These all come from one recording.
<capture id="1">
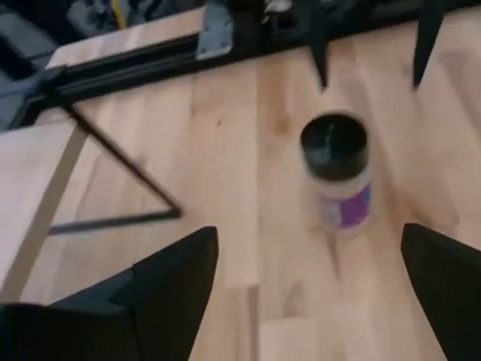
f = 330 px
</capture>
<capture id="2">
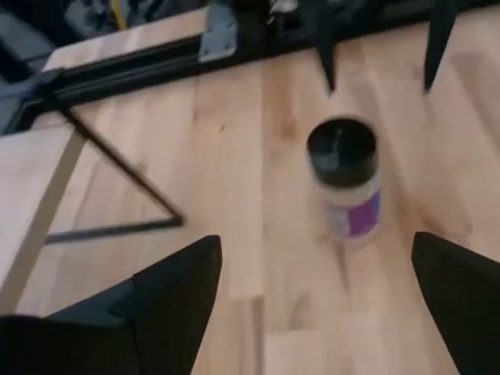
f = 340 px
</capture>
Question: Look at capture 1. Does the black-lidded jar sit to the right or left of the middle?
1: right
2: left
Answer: 1: right

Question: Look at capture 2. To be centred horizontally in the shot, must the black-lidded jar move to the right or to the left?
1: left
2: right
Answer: 1: left

